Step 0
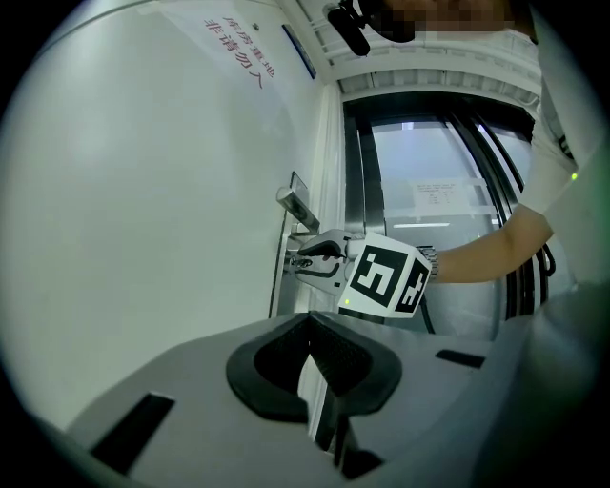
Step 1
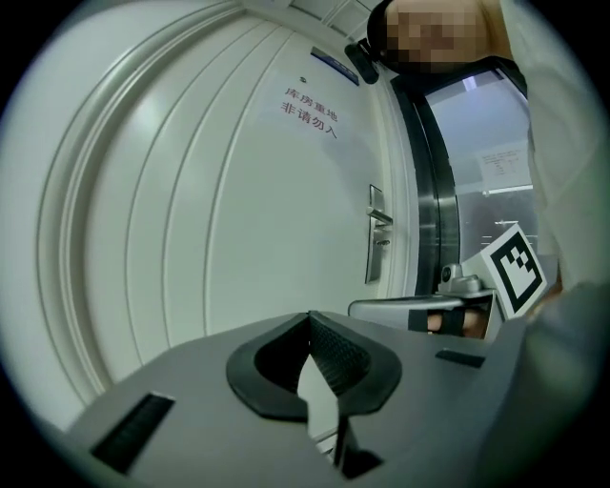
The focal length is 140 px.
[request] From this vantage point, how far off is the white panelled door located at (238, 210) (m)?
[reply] 0.254m
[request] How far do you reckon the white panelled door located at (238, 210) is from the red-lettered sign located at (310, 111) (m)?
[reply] 0.363m
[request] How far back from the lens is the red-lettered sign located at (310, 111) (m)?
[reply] 0.336m
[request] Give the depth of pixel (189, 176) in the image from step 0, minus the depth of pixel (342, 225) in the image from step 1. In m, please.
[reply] -0.263m
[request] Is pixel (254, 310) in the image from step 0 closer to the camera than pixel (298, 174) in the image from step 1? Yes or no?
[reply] Yes
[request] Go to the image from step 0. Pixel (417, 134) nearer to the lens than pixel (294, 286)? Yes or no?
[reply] No
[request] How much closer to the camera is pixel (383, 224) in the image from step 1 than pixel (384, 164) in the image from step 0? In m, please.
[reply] 0.331m
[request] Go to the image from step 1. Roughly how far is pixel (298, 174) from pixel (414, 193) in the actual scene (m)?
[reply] 0.636m
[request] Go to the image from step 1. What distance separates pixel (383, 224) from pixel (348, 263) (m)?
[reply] 0.183m
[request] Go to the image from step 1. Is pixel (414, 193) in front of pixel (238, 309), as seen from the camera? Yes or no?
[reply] No
